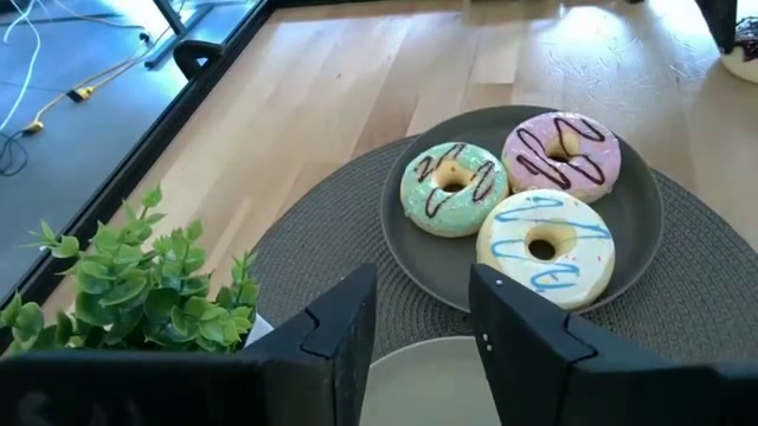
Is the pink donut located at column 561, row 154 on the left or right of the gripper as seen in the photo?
Right.
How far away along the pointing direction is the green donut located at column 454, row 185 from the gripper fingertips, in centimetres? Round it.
20 cm.
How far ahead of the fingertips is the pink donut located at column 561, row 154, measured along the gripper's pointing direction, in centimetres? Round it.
20 cm.
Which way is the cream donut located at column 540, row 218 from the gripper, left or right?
Right.
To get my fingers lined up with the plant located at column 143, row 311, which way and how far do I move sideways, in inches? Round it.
4 in to the left.
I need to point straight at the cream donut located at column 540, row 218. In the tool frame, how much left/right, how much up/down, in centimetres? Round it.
9 cm to the right; 3 cm down.
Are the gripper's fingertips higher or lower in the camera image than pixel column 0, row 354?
Higher.
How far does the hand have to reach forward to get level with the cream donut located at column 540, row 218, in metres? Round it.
0.14 m.
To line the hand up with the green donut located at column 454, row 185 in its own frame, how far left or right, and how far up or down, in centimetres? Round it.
5 cm to the right; 3 cm down.
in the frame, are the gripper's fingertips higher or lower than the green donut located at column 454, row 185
Lower.
